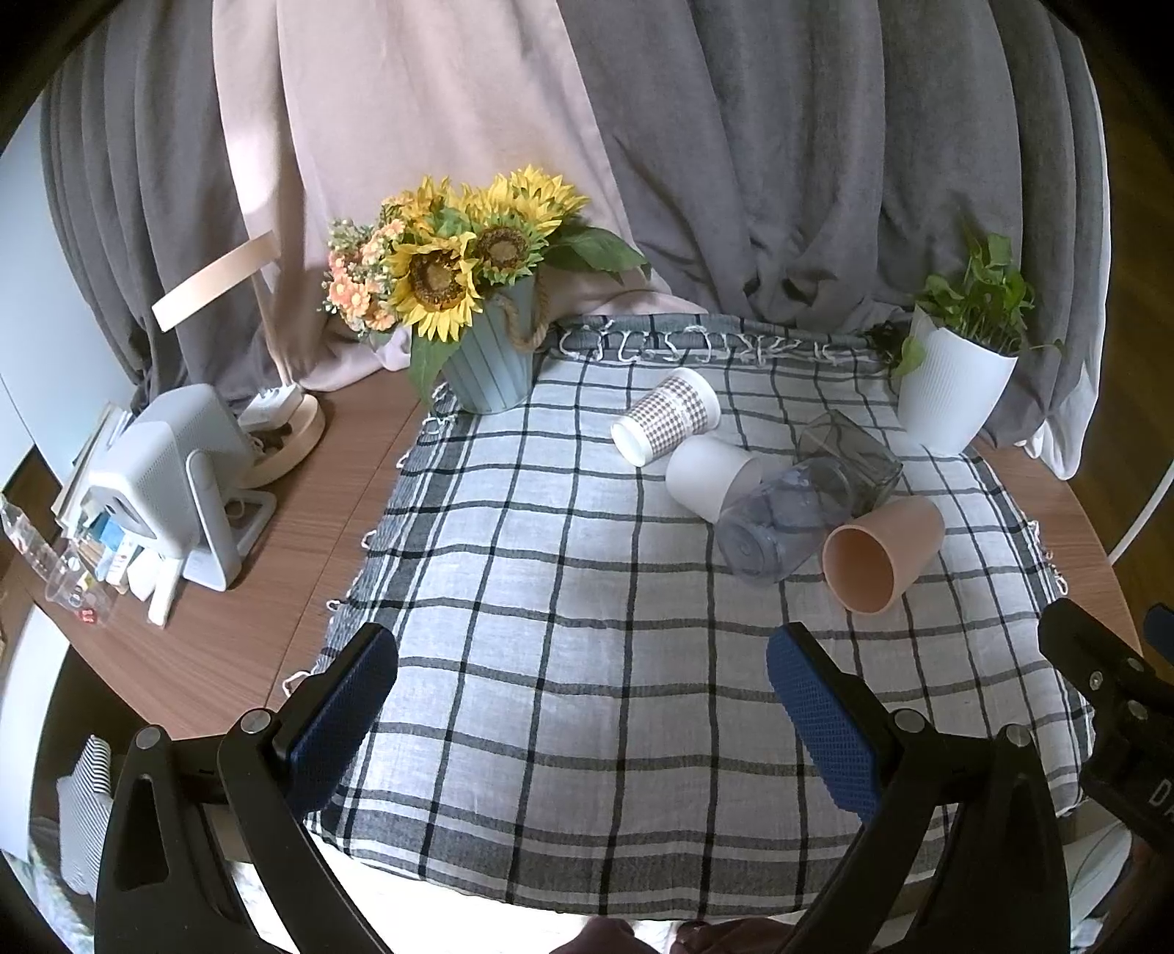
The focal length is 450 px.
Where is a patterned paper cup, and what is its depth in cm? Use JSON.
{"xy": [679, 409], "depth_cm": 41.7}
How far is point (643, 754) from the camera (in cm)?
25.9
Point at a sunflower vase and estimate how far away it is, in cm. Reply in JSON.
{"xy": [486, 372], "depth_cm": 48.0}
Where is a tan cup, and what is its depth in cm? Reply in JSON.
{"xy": [874, 558], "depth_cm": 31.3}
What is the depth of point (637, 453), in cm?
42.5
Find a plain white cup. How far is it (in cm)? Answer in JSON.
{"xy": [706, 475], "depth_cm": 35.1}
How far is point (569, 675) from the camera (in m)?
0.30
